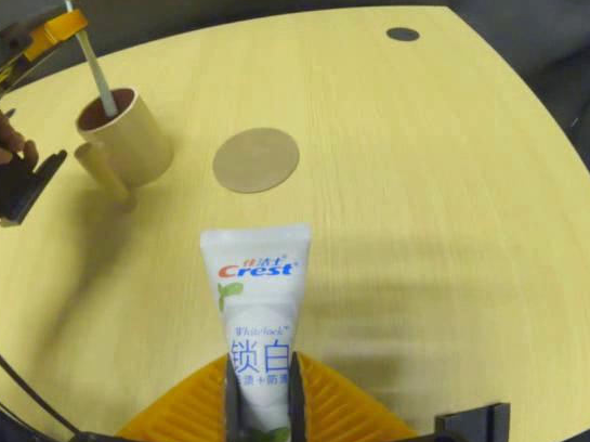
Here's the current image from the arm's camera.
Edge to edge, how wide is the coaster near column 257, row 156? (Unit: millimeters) Around 92 millimeters
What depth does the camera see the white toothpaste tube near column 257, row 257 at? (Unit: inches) Around 5.6 inches
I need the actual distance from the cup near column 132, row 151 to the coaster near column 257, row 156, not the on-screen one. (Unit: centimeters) Around 13.2 centimeters
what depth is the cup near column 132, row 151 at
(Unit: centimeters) Around 34.8 centimeters
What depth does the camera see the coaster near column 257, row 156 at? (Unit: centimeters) Around 37.3 centimeters
